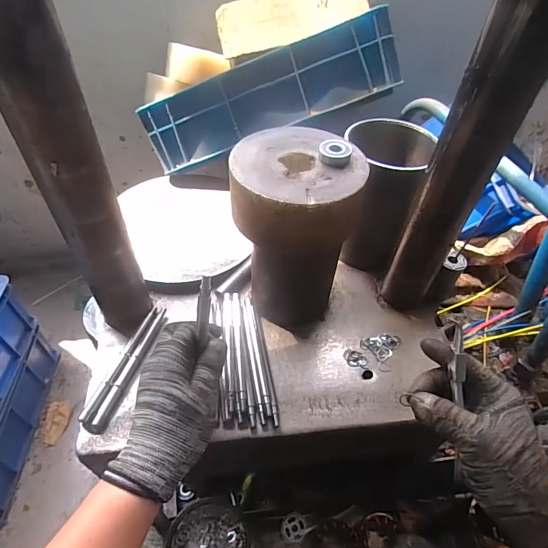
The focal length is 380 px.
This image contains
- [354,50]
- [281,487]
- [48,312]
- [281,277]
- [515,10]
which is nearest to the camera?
[515,10]

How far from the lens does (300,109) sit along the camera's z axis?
622 mm

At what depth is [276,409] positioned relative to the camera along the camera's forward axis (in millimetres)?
439

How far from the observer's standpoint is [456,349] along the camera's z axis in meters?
0.328

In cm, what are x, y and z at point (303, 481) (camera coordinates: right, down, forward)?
(6.1, 43.3, 78.7)

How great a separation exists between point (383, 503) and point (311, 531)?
0.153 meters

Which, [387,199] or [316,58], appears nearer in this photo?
[387,199]

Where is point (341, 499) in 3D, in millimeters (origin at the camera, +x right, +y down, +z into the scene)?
(137, 458, 766)

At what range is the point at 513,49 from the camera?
0.303m

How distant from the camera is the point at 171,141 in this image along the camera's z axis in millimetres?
649

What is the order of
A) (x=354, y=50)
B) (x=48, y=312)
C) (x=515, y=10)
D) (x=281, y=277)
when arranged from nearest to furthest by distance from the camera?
(x=515, y=10) → (x=281, y=277) → (x=354, y=50) → (x=48, y=312)

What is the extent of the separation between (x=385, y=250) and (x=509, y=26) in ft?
0.992

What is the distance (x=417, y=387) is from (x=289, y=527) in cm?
53.7

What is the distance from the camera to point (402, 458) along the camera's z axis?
30.39 inches

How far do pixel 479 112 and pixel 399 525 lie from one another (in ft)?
2.347

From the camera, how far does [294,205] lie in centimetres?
35.3

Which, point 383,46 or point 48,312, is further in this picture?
point 48,312

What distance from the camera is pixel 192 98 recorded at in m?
0.621

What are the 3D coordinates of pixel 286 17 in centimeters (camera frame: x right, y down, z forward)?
(2.1, -41.9, 61.7)

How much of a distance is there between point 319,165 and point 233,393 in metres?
0.273

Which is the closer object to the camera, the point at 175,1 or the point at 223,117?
the point at 223,117

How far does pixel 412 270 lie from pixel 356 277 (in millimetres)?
94

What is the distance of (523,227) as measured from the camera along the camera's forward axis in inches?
25.74
